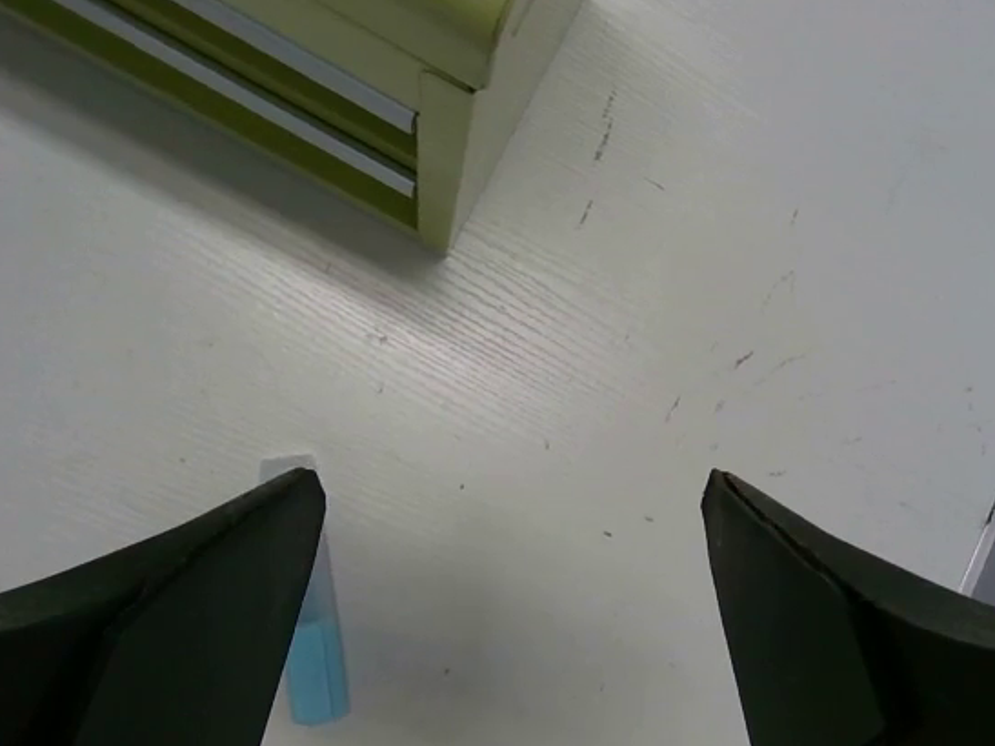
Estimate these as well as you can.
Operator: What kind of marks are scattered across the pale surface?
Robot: Small dark scuffs and scratches are scattered across it.
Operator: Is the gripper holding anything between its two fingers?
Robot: No, there is nothing held between the gripper's fingers.
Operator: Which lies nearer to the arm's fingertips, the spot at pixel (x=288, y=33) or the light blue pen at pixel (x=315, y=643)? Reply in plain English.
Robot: I'd say the spot at pixel (x=288, y=33).
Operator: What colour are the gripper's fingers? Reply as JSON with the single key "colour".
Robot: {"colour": "black"}
